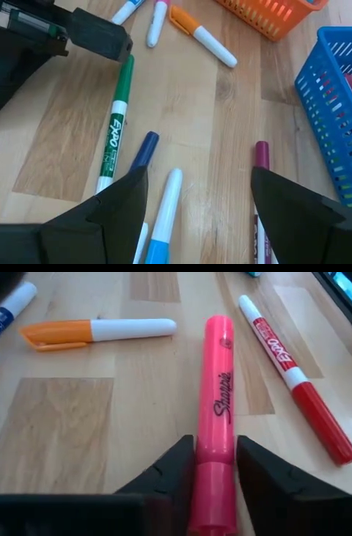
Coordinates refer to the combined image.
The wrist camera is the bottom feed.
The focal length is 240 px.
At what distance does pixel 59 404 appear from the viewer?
0.120 metres

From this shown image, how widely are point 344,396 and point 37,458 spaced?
0.557 ft

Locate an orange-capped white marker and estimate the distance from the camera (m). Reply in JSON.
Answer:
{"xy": [97, 331], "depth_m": 0.141}

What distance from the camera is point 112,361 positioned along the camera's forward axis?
139 millimetres

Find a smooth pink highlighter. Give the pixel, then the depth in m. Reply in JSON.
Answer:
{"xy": [216, 411], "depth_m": 0.104}

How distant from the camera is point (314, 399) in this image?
12.3 centimetres

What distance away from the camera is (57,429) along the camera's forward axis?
11.3cm

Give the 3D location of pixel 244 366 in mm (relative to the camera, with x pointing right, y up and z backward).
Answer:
(43, 23, -146)

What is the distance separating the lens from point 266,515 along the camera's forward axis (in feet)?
0.235

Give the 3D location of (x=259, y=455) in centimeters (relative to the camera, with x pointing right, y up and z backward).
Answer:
(3.0, -1.8, -8.1)

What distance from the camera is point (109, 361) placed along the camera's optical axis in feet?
0.456

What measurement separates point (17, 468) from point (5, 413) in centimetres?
3.0

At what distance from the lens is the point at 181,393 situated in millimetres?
131

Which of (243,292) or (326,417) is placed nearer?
(326,417)

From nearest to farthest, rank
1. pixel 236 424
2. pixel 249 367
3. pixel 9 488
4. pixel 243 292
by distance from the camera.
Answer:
pixel 9 488 < pixel 236 424 < pixel 249 367 < pixel 243 292

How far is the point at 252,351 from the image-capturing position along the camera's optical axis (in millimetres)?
155

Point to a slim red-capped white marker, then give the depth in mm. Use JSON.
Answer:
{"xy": [292, 374], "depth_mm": 133}

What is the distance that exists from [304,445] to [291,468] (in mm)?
57

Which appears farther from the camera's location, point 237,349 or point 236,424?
point 237,349

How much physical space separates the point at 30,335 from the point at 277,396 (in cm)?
14.2
